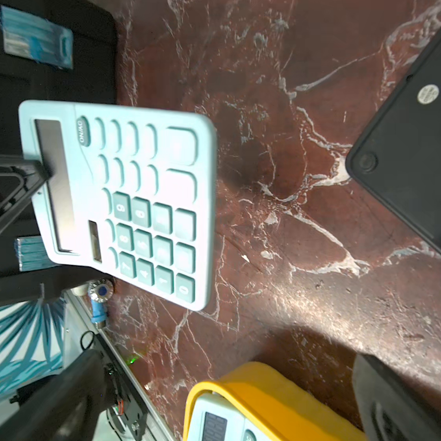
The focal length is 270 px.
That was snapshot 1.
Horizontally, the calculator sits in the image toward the left.
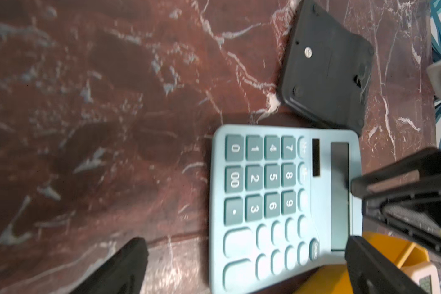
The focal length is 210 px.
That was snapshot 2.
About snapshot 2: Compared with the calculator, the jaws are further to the left in the image.
